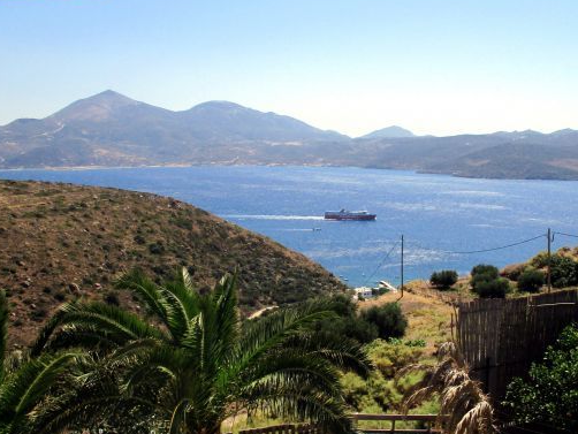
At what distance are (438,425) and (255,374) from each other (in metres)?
2.71

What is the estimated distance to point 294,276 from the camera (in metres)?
49.4

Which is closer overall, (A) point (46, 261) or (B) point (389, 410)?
(B) point (389, 410)

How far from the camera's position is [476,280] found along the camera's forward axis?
33.5 meters

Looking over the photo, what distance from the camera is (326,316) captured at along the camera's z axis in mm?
8039

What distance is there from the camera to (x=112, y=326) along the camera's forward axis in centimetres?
780

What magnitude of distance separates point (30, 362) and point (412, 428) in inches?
216

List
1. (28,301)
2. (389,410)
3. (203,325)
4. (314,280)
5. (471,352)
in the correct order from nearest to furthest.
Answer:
(203,325) → (471,352) → (389,410) → (28,301) → (314,280)

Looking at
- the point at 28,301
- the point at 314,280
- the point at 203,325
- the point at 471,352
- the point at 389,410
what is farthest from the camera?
the point at 314,280

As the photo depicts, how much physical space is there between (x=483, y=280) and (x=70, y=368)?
2872 centimetres

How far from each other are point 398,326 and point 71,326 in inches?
569

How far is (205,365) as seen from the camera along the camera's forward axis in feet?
23.9

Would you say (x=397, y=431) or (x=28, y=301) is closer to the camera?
(x=397, y=431)

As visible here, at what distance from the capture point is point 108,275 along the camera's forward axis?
124ft

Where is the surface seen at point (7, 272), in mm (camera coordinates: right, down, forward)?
(-15371, 3049, 33313)

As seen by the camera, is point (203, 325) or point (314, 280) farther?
point (314, 280)

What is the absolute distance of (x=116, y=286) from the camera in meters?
8.22

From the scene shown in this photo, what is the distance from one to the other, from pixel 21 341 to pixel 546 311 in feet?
82.3

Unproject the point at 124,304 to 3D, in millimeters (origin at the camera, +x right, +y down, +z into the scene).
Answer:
(-9525, 5108, 35013)

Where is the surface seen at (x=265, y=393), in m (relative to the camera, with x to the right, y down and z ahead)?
(-0.29, 2.19, 7.34)

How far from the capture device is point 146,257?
42.4 metres

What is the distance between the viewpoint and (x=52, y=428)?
6691mm

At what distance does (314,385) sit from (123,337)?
261cm
